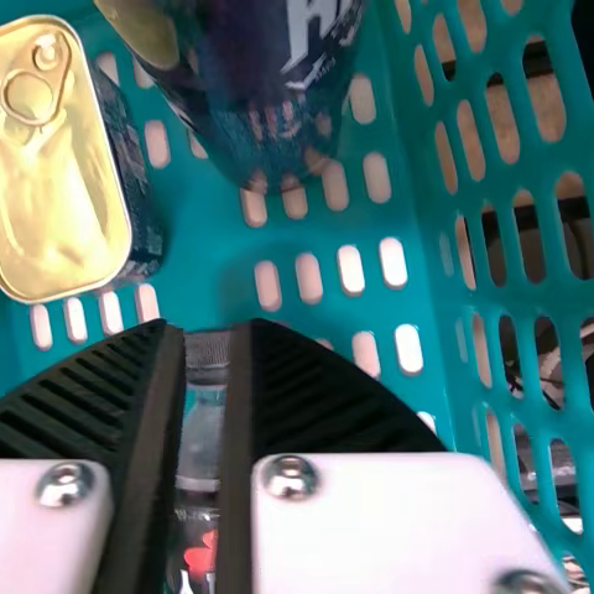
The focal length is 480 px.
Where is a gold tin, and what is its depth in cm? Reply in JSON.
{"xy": [35, 149], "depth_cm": 17.3}
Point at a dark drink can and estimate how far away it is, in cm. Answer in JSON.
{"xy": [255, 73], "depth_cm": 9.2}
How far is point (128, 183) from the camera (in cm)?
17.9
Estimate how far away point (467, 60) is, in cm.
14.3
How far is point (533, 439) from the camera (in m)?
0.142
